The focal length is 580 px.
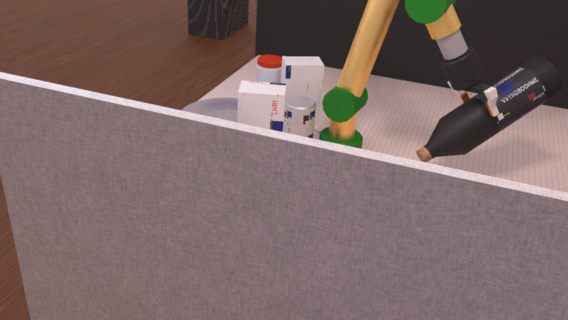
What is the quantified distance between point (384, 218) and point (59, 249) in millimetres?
570

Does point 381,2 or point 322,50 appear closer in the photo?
point 381,2

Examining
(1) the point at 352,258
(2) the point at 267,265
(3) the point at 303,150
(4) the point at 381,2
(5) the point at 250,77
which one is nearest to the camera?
(3) the point at 303,150

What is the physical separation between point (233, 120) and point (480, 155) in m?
0.60

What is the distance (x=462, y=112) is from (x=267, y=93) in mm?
387

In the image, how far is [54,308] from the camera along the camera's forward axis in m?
1.06

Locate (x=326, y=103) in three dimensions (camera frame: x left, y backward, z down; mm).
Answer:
(-95, -1282, -126)

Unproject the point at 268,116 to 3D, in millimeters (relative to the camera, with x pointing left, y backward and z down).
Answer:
(32, -1179, -89)

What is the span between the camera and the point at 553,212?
2.133 ft

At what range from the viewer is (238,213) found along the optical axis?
2.654 ft

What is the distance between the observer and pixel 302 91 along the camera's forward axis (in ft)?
4.62

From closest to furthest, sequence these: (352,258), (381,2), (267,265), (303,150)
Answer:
(303,150), (352,258), (267,265), (381,2)

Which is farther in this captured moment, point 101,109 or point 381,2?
point 381,2

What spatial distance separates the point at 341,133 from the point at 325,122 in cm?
17.7

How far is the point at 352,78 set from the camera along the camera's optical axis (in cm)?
124.2

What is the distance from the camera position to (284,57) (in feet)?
4.65

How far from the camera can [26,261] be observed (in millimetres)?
1024

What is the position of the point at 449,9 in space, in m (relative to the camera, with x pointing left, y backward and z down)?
(-0.304, -1.065, -0.276)

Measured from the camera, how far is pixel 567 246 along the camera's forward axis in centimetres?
66.3

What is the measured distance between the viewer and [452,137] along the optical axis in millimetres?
1129

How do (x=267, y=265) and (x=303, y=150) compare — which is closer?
(x=303, y=150)

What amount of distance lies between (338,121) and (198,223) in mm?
537

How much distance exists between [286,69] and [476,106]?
17.99 inches
